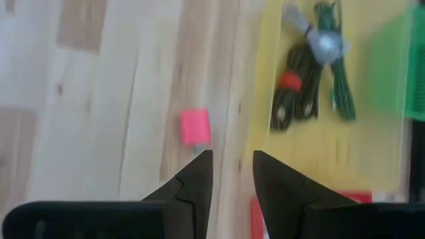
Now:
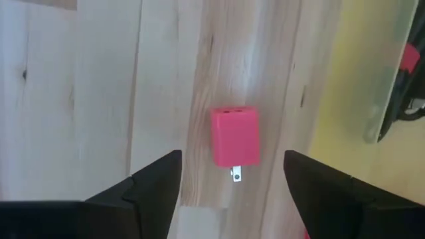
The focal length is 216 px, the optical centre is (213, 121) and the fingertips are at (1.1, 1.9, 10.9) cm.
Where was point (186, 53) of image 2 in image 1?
[165, 76]
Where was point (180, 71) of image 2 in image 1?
[161, 88]
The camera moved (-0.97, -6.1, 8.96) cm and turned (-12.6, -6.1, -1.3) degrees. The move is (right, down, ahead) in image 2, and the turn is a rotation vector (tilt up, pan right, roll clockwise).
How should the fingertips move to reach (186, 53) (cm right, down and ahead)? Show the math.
Same point in image 1: (165, 76)
Lens distortion: small
Corrected for the turn = (165, 76) rotated by (12.6, 6.1, 1.3) degrees = (188, 24)
Disparity in y = 24 - 53 = -29 px
Pixels from centre = 24 - 121 = -97 px
Depth = (focal length · move down - pixels from centre · move ahead) / disparity = (216 · (-6.1) - (-97) · 8.96) / (-29) = (-1317.6 - (-869.12)) / (-29) = -448.48 / (-29) = 15.5 cm
Right of the camera = (x - centre x) · depth / focal length = (186 - 213) · 15.5 / 216 = -1.9 cm
Down from the camera = (y - centre y) · depth / focal length = (53 - 121) · 15.5 / 216 = -4.9 cm
Offset = (right, down, depth) - fingertips = (-1.9, -4.9, 15.5) - (1.1, 1.9, 10.9) = (-3.0, -6.8, 4.6) cm
Between the fingers? no
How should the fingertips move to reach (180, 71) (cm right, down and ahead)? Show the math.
Same point in image 1: (161, 88)
Lens distortion: small
Corrected for the turn = (161, 88) rotated by (12.6, 6.1, 1.3) degrees = (184, 37)
Disparity in y = 37 - 71 = -34 px
Pixels from centre = 37 - 121 = -84 px
Depth = (focal length · move down - pixels from centre · move ahead) / disparity = (216 · (-6.1) - (-84) · 8.96) / (-34) = (-1317.6 - (-752.64)) / (-34) = -564.96 / (-34) = 16.6 cm
Right of the camera = (x - centre x) · depth / focal length = (180 - 213) · 16.6 / 216 = -2.5 cm
Down from the camera = (y - centre y) · depth / focal length = (71 - 121) · 16.6 / 216 = -3.8 cm
Offset = (right, down, depth) - fingertips = (-2.5, -3.8, 16.6) - (1.1, 1.9, 10.9) = (-3.6, -5.7, 5.7) cm
Between the fingers? no
